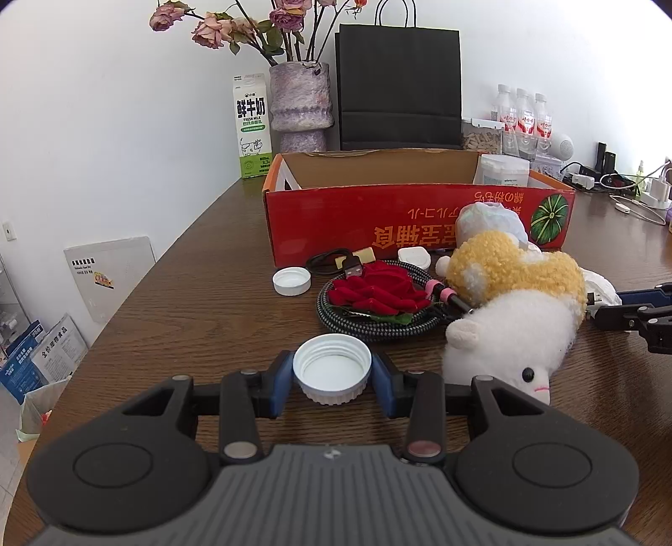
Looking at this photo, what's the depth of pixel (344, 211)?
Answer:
24.9 centimeters from the camera.
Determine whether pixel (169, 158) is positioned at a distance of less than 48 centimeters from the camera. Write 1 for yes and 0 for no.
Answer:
0
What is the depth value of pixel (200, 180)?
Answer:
Pixel (200, 180) sits about 73.5 centimeters away.
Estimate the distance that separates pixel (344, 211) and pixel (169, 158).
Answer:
I'd say 68.2 centimeters.
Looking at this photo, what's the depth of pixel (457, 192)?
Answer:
Roughly 24.7 centimeters.
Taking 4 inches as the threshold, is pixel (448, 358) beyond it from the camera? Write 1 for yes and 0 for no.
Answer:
1
